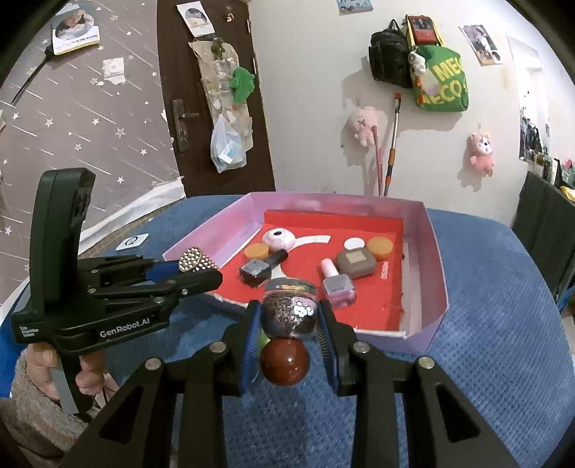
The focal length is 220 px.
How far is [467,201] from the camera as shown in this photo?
1032mm

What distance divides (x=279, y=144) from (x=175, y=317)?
147.0 centimetres

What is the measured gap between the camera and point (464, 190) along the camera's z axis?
101.2 centimetres

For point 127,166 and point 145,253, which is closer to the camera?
point 145,253

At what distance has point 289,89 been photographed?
117.5 cm

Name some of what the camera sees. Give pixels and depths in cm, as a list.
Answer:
- glitter bottle [289,313]: 10.8 cm

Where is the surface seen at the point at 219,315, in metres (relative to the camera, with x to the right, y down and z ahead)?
(-0.084, 0.079, 0.252)

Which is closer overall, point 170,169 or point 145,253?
point 145,253

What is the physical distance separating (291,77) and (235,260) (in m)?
1.383

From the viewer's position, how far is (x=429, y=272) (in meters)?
0.207

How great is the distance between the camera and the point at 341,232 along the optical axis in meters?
0.366

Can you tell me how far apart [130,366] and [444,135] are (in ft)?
5.035

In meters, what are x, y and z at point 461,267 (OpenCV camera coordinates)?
(0.256, 0.026, 0.250)

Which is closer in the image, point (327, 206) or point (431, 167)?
point (327, 206)

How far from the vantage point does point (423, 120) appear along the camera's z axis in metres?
0.930

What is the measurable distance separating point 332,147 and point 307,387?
1.411m

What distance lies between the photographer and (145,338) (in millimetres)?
226

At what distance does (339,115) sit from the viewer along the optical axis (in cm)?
115.5
